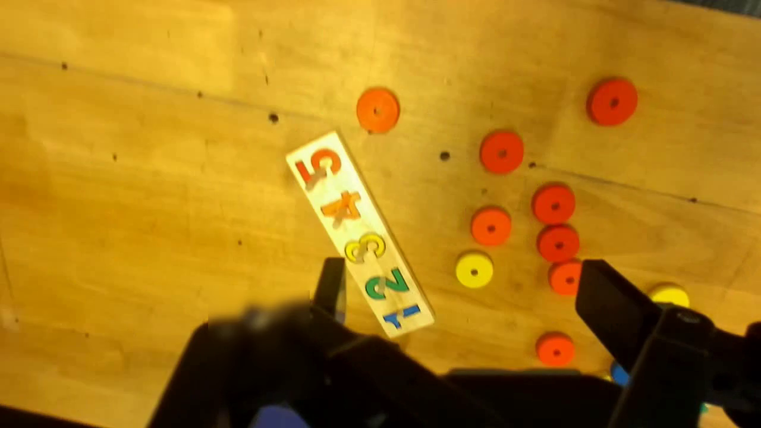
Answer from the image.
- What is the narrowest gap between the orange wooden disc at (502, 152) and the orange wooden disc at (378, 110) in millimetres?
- around 76 millimeters
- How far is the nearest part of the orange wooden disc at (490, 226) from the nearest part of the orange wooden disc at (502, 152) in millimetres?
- around 36 millimeters
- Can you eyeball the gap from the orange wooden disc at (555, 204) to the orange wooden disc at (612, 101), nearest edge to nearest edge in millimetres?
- around 59 millimeters
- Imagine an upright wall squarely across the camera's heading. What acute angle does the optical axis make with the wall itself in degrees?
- around 23 degrees
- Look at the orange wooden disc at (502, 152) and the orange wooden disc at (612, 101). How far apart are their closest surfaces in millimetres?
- around 56 millimeters
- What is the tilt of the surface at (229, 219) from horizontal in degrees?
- around 0 degrees
